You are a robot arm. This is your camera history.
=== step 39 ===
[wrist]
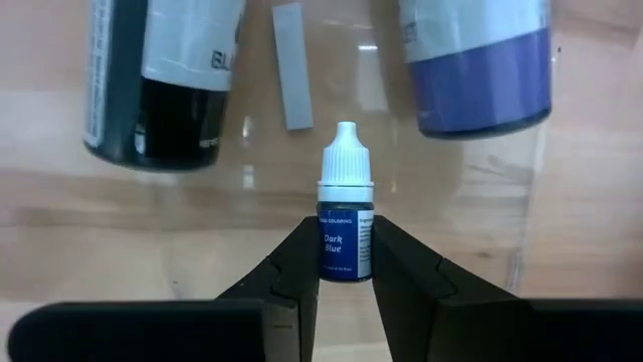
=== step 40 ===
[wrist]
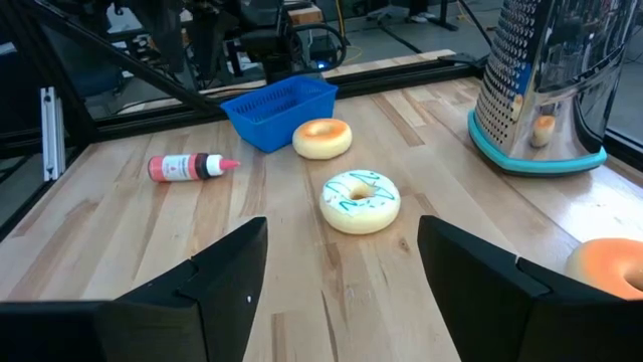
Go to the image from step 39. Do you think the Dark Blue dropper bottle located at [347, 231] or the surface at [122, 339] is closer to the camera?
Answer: That's the surface at [122, 339].
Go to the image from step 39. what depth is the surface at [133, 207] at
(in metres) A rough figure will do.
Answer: Somewhere near 0.13 metres.
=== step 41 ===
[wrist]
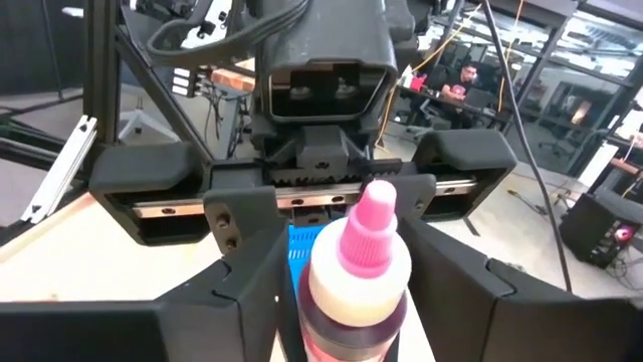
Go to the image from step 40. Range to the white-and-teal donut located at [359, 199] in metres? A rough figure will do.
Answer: It's 0.34 metres away.
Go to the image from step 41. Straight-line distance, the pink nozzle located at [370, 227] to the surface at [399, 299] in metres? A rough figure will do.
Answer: That's roughly 0.03 metres.
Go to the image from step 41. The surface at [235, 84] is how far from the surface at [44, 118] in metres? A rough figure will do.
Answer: Somewhere around 1.92 metres.
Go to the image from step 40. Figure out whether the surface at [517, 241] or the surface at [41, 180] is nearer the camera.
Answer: The surface at [517, 241] sits closer.
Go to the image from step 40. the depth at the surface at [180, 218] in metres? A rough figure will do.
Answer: Roughly 0.38 metres from the viewpoint.
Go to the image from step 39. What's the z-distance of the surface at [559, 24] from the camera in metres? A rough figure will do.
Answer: 0.11 metres from the camera.
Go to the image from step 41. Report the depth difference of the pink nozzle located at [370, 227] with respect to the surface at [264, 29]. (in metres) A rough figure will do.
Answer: Close to -0.04 metres.
